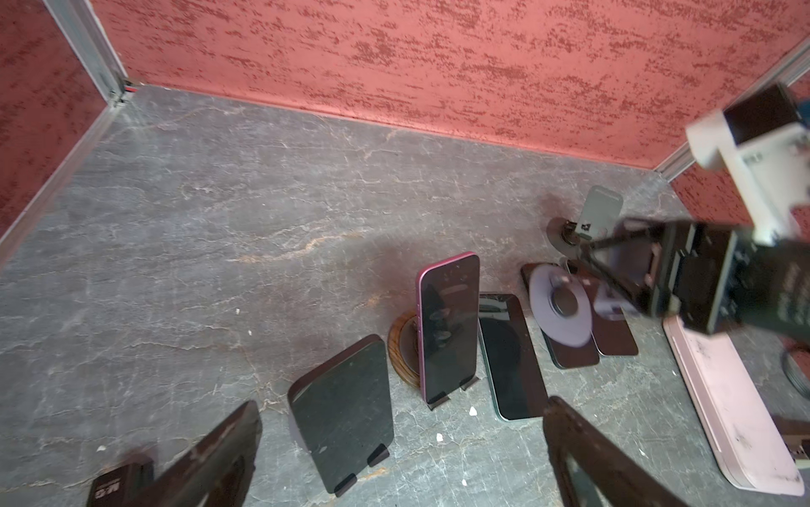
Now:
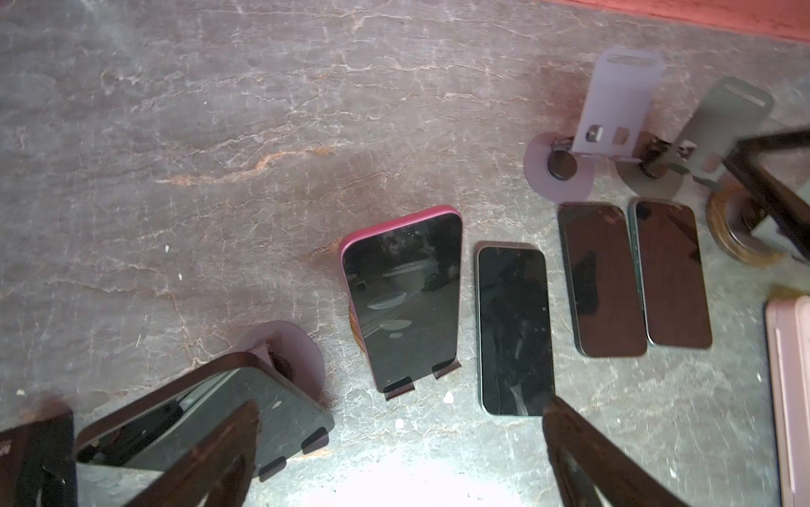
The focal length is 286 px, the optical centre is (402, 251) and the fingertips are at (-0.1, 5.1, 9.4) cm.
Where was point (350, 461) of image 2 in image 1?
[405, 475]
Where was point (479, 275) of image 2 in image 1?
[479, 315]
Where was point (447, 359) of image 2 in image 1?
[469, 375]
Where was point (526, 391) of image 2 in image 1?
[529, 398]
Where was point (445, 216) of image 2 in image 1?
[471, 257]
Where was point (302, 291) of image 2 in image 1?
[350, 337]
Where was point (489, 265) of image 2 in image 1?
[485, 308]
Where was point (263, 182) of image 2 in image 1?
[312, 258]
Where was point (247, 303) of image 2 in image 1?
[306, 350]
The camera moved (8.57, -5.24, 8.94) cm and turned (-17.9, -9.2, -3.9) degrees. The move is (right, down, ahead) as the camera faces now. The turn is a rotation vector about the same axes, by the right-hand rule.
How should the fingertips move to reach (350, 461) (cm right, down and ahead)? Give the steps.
Match in image 1: (405, 475)
Lens distortion: small
With the camera's turn undone = (405, 475) rotated by (17.9, 9.2, 3.9) degrees = (437, 359)
Disparity in y = 359 - 461 = -102 px
Pixels from centre = 359 - 251 = 108 px
Depth = (focal length × move down - pixels from centre × move ahead) / disparity = (286 × (-5.24) - 108 × 8.94) / (-102) = (-1498.64 - 965.52) / (-102) = -2464.16 / (-102) = 24.2 cm
Right of the camera ≈ -4.3 cm
Down from the camera ≈ 16.6 cm
Offset = (right, down, depth) - fingertips = (-4.3, 16.6, 24.2) - (-0.1, 5.1, 9.4) = (-4.2, 11.5, 14.8) cm
Between the fingers? no
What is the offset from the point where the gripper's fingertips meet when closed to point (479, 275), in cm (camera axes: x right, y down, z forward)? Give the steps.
Match in image 1: (479, 315)
Lens distortion: small
With the camera's turn undone = (479, 315) rotated by (17.9, 9.2, 3.9) degrees = (527, 232)
Disparity in x = 527 - 479 = 48 px
Pixels from centre = 527 - 402 = 125 px
Depth = (focal length × move right - pixels from centre × move ahead) / disparity = (286 × 8.57 - 125 × 8.94) / 48 = (2451.02 - 1117.5) / 48 = 1333.52 / 48 = 27.8 cm
Right of the camera ≈ 7.6 cm
Down from the camera ≈ 2.2 cm
Offset = (right, down, depth) - fingertips = (7.6, 2.2, 27.8) - (-0.1, 5.1, 9.4) = (7.7, -2.9, 18.4) cm
Between the fingers? no
